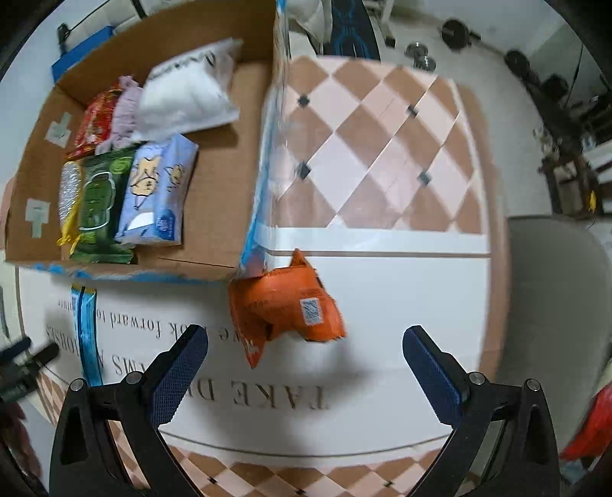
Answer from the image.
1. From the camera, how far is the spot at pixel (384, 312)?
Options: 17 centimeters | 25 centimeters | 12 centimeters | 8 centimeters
17 centimeters
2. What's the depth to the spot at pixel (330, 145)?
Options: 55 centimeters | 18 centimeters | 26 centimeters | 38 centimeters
18 centimeters
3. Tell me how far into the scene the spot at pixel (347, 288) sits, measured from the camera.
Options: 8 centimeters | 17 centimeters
17 centimeters
